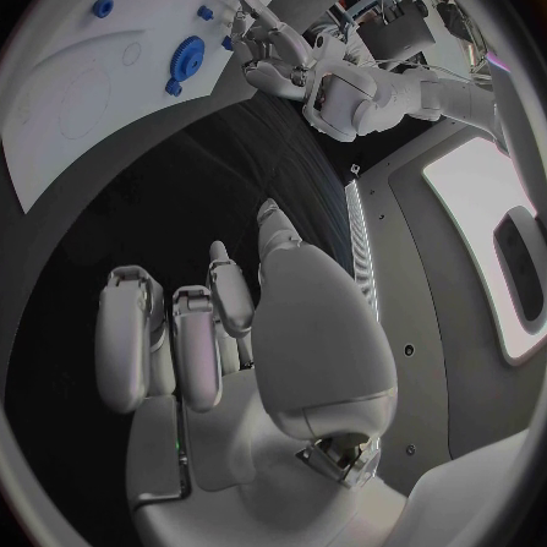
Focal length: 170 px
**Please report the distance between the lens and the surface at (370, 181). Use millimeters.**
2442

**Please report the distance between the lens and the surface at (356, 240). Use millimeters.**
2126

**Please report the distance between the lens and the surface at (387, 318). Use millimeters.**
1374

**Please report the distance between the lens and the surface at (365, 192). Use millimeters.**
2422

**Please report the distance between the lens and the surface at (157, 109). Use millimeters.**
170

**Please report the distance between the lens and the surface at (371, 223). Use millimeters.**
2058

